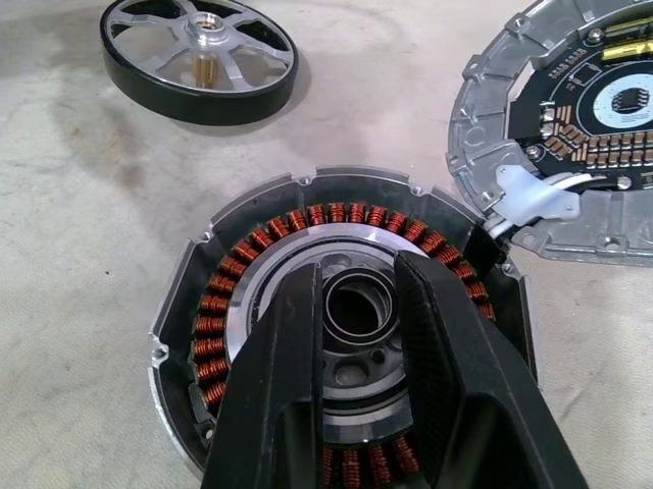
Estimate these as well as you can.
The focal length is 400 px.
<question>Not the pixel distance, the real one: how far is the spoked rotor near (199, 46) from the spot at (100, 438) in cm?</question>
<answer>16.0 cm</answer>
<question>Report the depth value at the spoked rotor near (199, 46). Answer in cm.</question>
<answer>18.0 cm</answer>
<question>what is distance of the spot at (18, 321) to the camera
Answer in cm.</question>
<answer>13.0 cm</answer>
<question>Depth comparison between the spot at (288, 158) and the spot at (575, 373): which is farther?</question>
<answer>The spot at (288, 158)</answer>
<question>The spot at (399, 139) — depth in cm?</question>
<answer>17.5 cm</answer>
